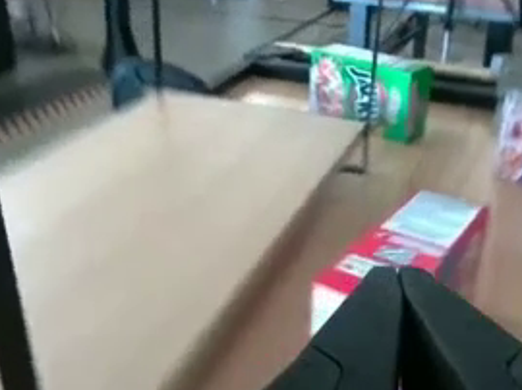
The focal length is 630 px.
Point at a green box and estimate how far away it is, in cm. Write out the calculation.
Position in the image: (345, 95)
Edges: (310, 80), (427, 104)
Size in the image = √((427 - 310)² + (104 - 80)²) = 119 px
Real size ≈ 12.6 cm
Depth = focal length × real size / size in the image = 630 × 12.6 / 119 = 66.7 cm
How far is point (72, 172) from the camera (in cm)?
41.5
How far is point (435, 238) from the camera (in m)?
0.32
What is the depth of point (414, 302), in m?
0.09
